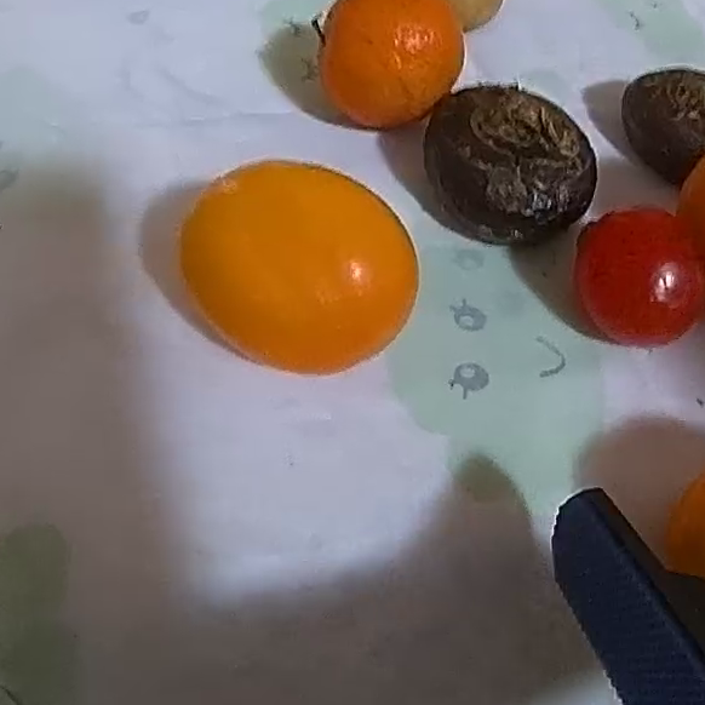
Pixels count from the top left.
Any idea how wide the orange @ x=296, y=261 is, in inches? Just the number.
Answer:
1.8
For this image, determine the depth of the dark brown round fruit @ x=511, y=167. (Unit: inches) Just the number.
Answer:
6.4
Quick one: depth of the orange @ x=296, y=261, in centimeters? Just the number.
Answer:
13.3
